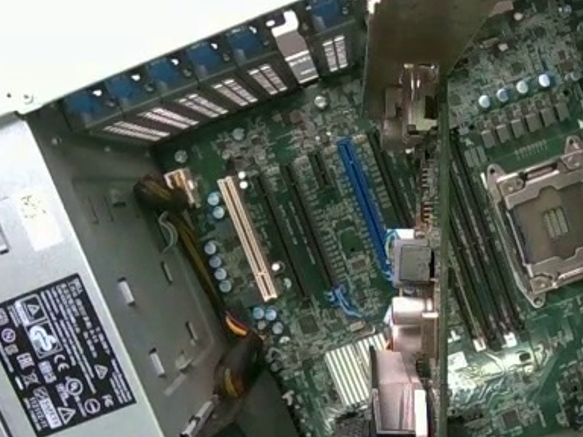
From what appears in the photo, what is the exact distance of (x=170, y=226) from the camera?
371 mm

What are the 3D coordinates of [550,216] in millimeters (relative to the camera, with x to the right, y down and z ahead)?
(174, -2, 385)

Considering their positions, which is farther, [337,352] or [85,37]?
[337,352]

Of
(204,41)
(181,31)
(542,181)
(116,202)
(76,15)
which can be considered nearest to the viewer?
(181,31)

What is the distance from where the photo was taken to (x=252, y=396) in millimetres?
343

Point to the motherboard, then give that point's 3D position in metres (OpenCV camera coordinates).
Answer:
(579, 377), at (0.200, 0.110, 0.389)

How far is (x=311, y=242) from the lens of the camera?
0.402 meters

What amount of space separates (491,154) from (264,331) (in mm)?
194

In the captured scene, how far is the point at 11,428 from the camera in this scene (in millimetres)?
282

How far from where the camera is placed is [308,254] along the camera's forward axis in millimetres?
408

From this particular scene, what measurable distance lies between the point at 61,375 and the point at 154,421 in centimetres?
4.6

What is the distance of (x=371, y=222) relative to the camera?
396mm

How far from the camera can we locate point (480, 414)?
398 millimetres

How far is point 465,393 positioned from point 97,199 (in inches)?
10.52

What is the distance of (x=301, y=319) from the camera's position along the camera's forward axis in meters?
0.410

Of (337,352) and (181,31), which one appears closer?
(181,31)

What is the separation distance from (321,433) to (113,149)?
232 millimetres

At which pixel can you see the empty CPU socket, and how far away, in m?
(550, 217), 0.385 m

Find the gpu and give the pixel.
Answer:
(416,348)

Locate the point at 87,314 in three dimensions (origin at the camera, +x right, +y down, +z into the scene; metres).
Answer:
(-0.090, 0.044, 0.277)
